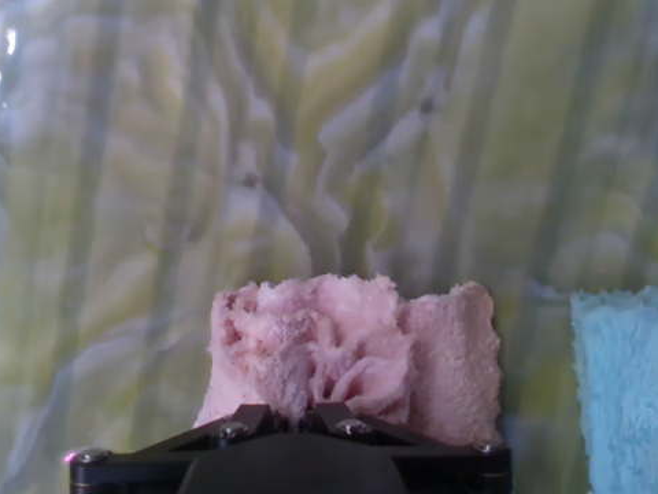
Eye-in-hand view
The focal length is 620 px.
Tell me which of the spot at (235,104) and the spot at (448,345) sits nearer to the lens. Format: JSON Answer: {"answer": "spot at (448,345)"}
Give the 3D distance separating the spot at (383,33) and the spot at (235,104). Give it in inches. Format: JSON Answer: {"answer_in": 2.7}
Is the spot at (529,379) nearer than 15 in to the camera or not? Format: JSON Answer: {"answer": true}
